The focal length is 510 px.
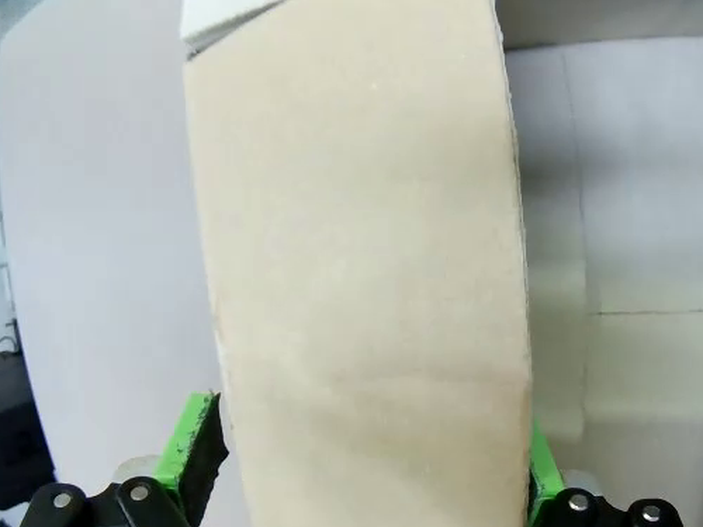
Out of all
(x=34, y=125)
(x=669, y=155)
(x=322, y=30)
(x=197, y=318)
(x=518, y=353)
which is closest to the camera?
(x=518, y=353)

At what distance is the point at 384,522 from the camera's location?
0.149 metres

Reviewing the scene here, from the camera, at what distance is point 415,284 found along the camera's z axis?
12.4 cm

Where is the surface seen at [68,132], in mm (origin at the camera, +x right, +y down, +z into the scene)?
(-238, -113, 376)

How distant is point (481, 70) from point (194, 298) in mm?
266

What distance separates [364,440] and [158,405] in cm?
28.3

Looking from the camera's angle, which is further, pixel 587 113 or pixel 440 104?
pixel 587 113

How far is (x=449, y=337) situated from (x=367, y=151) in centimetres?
5.1

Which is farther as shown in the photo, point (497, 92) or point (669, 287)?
point (669, 287)

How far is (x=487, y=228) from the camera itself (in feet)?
0.373

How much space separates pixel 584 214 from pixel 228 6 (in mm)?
166

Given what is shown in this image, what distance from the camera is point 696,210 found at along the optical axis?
0.184m

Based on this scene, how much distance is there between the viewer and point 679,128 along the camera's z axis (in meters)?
0.182

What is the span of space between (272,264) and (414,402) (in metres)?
0.064

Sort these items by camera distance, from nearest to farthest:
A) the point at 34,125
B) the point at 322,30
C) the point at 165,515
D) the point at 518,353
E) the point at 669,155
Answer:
the point at 165,515 < the point at 518,353 < the point at 322,30 < the point at 669,155 < the point at 34,125

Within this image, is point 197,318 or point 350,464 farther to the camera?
point 197,318

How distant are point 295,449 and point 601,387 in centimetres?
14.4

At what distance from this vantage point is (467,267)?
116mm

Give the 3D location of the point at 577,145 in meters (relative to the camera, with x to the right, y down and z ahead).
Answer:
(0.099, -0.052, 0.205)

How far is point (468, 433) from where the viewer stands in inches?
4.72

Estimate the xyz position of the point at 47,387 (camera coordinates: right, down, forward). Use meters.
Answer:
(-0.320, 0.128, 0.460)

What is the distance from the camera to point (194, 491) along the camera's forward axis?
108mm

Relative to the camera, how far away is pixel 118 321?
0.377 meters
